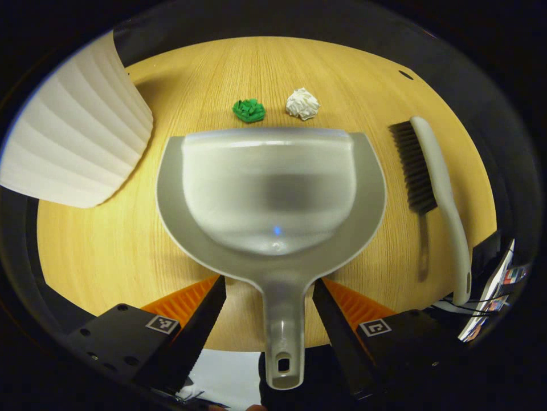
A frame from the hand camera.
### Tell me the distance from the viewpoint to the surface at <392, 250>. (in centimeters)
16.7 cm

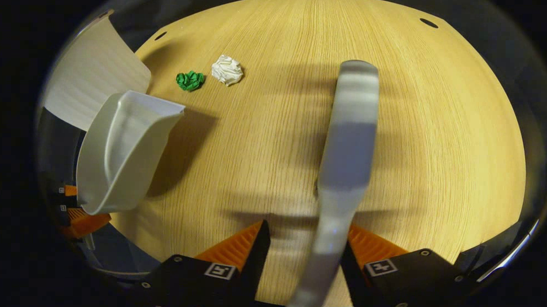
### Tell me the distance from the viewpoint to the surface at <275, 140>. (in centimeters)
17.3 cm

